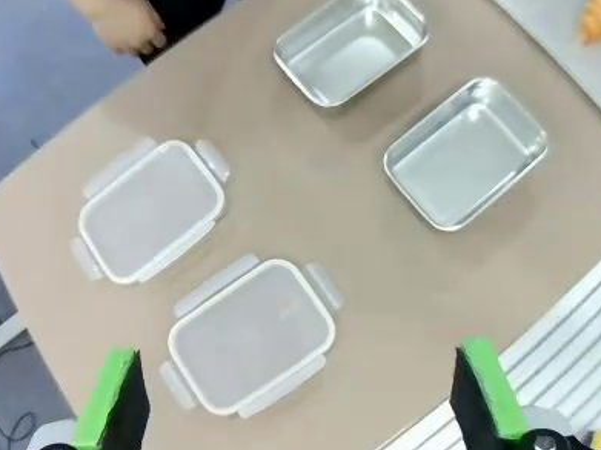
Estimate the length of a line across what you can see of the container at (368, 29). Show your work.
True span ≈ 19.1 cm
Edges: (294, 83), (408, 0)
Span in pixels = √((408 − 294)² + (83 − 0)²) = 141 px
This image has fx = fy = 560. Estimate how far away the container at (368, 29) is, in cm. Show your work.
Depth = focal length × true span / span in pixels = 560 × 19.1 / 141 = 75.9 cm
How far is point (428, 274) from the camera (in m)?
0.655
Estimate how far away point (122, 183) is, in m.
0.723
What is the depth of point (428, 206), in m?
0.672
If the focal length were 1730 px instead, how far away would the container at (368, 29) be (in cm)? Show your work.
Depth = focal length × true span / span in pixels = 1730 × 19.1 / 141 = 234.3 cm
